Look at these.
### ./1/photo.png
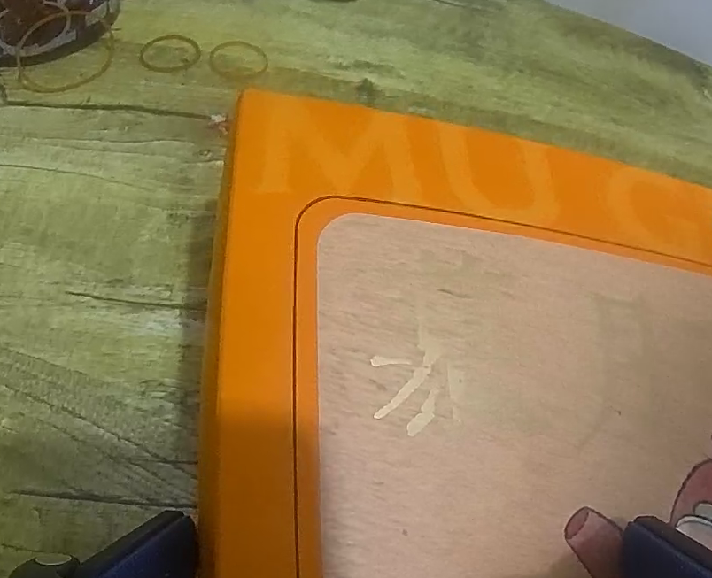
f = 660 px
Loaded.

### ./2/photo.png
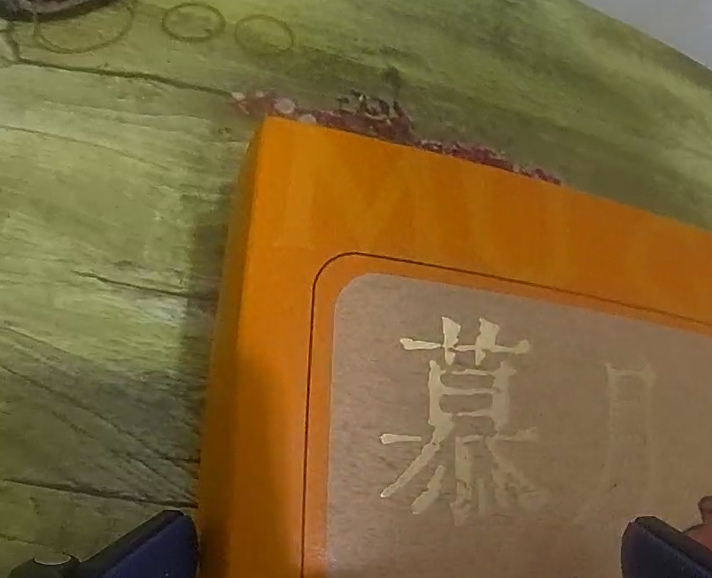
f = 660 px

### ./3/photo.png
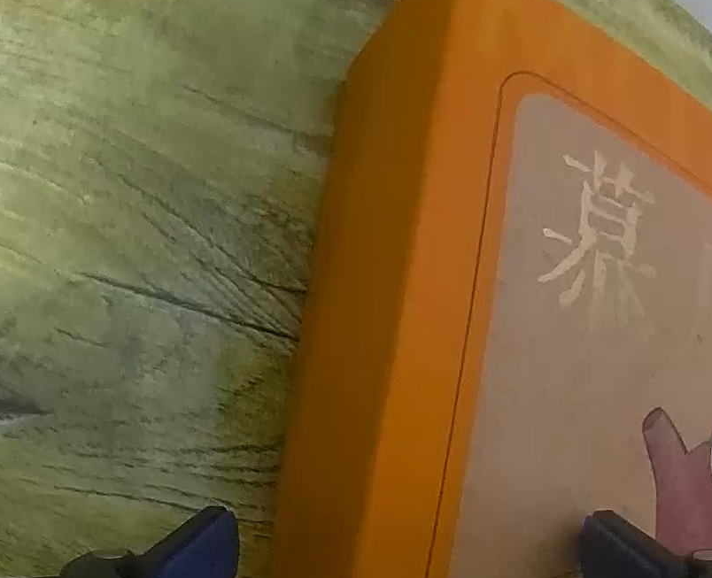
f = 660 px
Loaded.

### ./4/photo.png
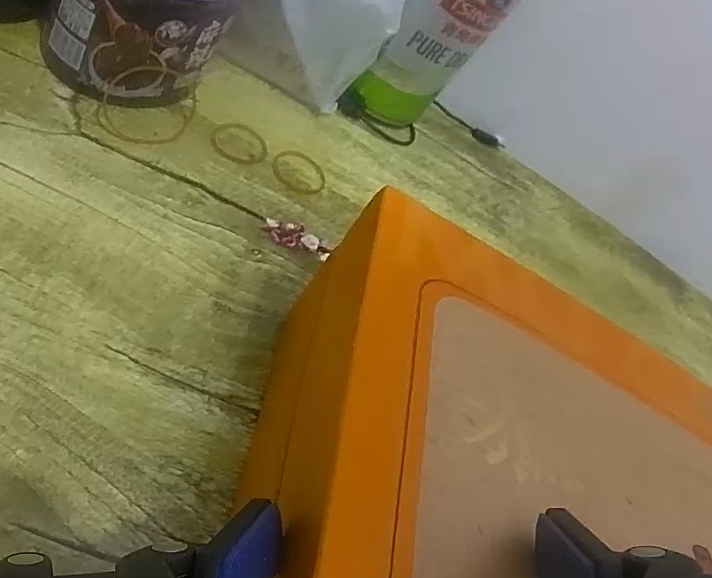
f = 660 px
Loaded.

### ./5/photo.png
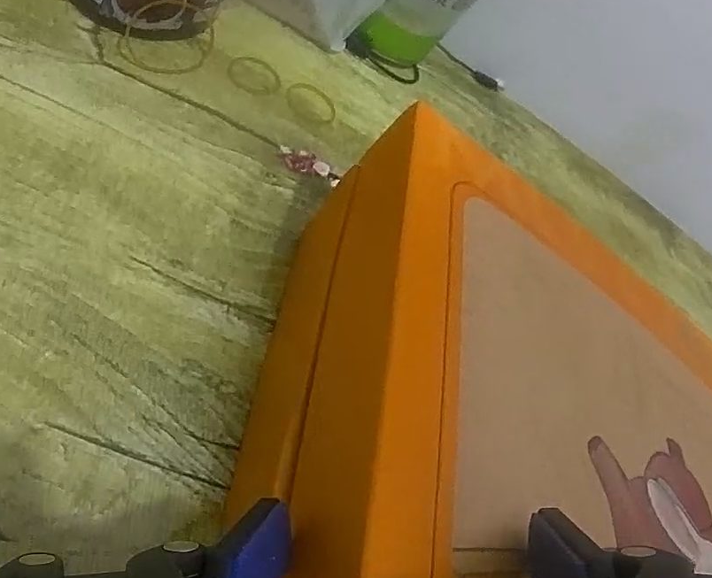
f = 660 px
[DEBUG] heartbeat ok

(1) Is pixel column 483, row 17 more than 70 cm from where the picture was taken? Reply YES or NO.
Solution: NO
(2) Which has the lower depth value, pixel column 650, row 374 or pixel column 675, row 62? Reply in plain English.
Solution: I'd say pixel column 650, row 374.
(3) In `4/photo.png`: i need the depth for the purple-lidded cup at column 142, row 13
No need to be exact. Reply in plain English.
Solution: Its depth is about 27 cm.
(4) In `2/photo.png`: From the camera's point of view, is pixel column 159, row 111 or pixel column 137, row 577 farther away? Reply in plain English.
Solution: Pixel column 159, row 111 is the more distant one.
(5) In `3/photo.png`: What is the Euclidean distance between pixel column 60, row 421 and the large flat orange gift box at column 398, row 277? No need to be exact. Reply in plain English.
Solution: Roughly 10 cm in a straight line.
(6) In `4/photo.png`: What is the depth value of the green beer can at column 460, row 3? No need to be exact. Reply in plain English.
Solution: Its depth is about 34 cm.
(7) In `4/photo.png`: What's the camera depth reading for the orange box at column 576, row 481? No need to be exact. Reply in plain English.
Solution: It's about 17 cm away.
